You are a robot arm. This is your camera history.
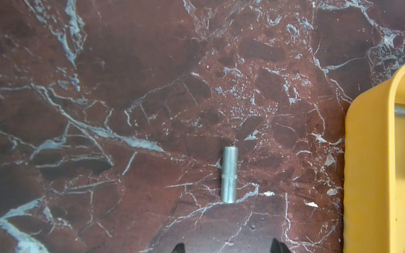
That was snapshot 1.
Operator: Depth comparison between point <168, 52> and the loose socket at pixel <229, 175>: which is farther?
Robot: point <168, 52>
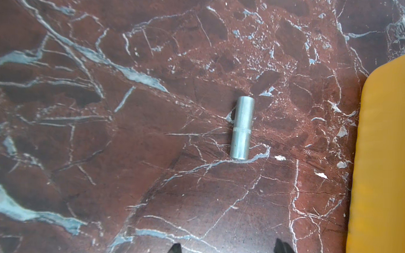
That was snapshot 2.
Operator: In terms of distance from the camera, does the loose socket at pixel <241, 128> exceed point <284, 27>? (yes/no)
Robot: No.
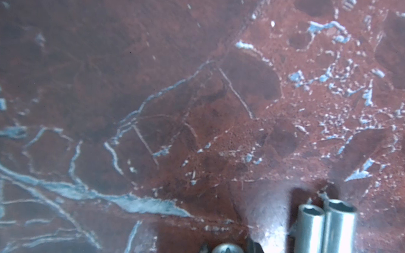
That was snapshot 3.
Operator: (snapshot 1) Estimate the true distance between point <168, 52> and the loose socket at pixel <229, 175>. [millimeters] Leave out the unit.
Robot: 127
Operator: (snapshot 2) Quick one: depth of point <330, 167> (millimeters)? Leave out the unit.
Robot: 184
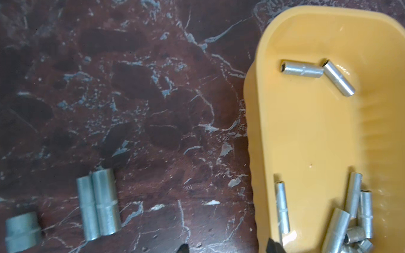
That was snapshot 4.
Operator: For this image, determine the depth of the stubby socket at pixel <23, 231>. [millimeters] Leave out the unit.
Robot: 156
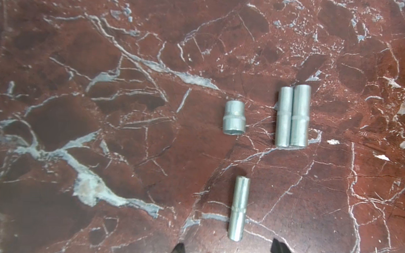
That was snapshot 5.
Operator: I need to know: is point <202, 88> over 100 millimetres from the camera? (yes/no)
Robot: Yes.
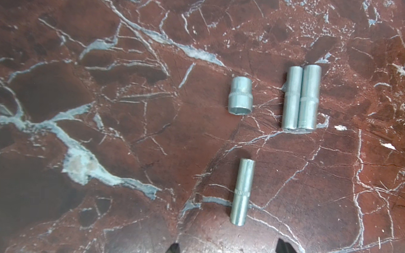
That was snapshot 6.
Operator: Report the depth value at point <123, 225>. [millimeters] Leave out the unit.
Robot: 148
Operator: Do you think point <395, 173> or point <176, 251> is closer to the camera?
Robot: point <176, 251>
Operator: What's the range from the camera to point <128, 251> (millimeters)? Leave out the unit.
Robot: 146
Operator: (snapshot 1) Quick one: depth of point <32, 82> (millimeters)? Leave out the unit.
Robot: 193
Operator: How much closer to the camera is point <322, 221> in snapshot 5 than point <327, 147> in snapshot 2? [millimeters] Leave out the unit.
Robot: 29
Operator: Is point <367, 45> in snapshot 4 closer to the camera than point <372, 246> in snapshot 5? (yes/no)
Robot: No.
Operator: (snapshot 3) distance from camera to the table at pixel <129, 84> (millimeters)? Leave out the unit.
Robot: 92
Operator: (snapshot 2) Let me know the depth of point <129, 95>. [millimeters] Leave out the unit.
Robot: 156
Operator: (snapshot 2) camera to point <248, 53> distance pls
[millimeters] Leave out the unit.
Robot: 178
